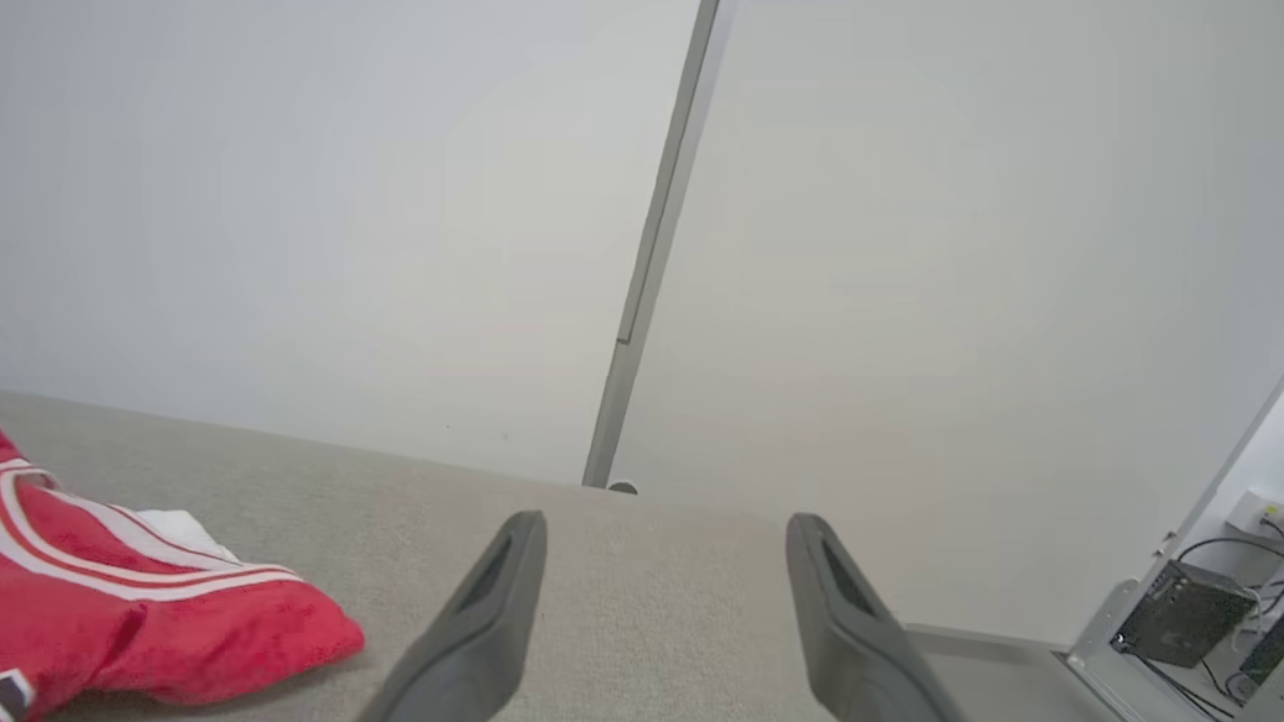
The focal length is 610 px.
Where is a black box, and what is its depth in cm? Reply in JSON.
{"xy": [1196, 602], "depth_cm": 110.3}
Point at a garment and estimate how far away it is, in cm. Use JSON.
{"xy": [42, 602], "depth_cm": 19.6}
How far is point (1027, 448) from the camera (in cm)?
81.1
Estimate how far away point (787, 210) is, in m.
0.642
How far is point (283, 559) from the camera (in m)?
0.321
